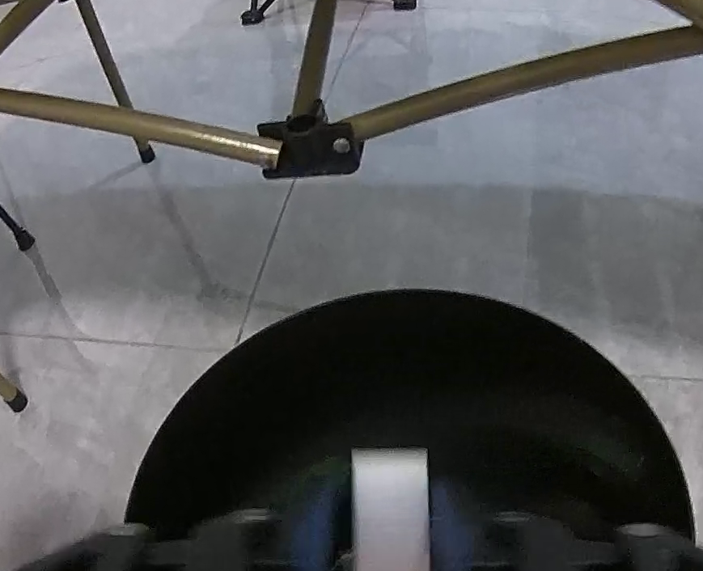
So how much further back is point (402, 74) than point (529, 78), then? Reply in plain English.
By about 0.667 metres.
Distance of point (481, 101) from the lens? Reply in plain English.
Roughly 0.253 metres from the viewpoint.
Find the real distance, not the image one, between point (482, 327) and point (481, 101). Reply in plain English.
Looks like 0.100 metres.
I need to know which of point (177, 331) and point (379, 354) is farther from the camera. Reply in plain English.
Point (177, 331) is farther.
